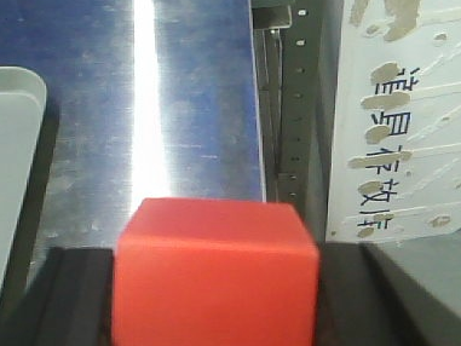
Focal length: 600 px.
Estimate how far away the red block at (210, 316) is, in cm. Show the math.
Real size ≈ 3.2 cm
Opposite edges: (111, 315), (314, 319)
Apparent size = √((314 - 111)² + (319 - 315)²) = 203 px
Depth = focal length × real size / apparent size = 600 × 3.2 / 203 = 9.5 cm
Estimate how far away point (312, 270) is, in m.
0.093
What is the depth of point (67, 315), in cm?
8.9
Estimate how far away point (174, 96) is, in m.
0.402
